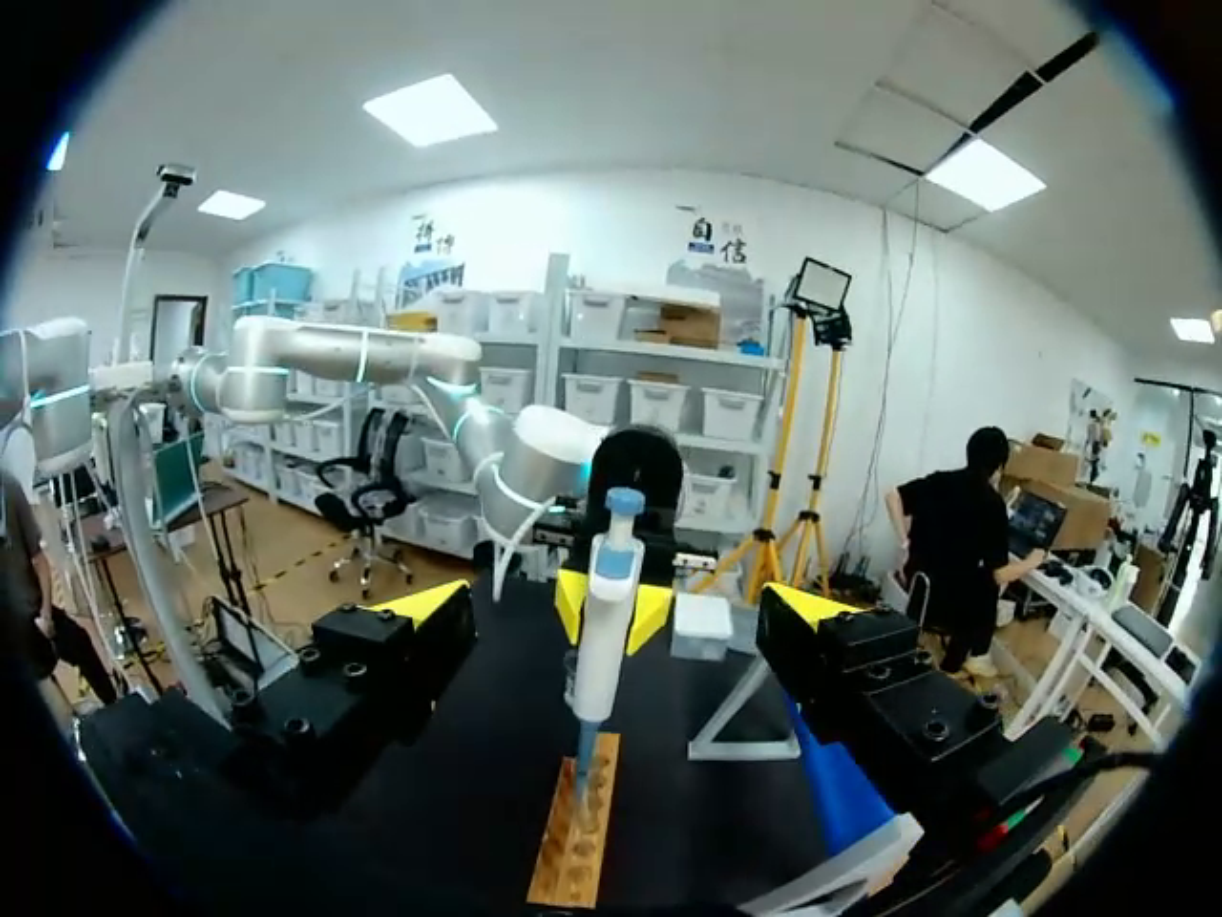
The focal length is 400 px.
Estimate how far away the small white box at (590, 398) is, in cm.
200.0
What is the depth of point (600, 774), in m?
0.323
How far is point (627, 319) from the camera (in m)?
2.191
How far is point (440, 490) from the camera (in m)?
2.521
